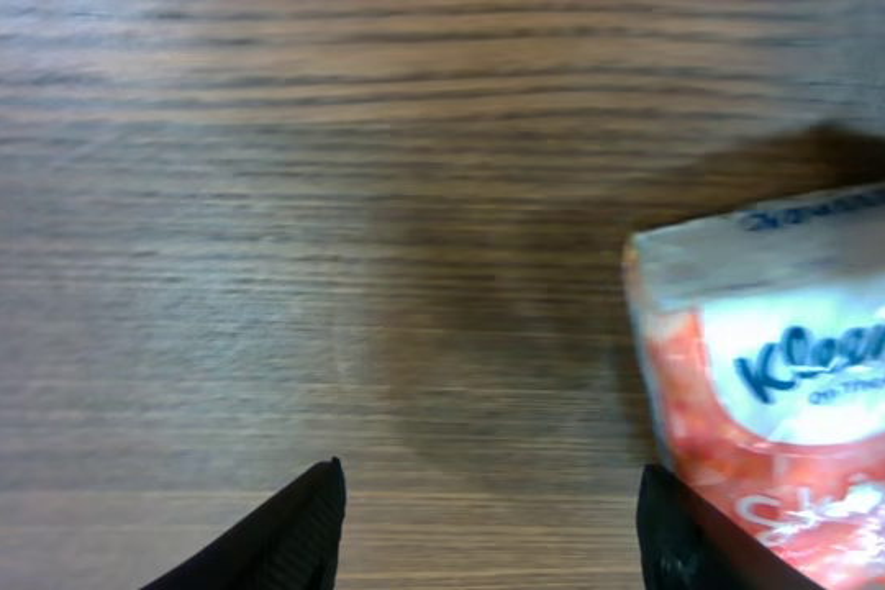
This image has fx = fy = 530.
- How far sideways, vertically and forward or back is the small tissue pack seen at <838, 394> from the tool tip?
- About 52 mm to the right, 25 mm up and 7 mm back.
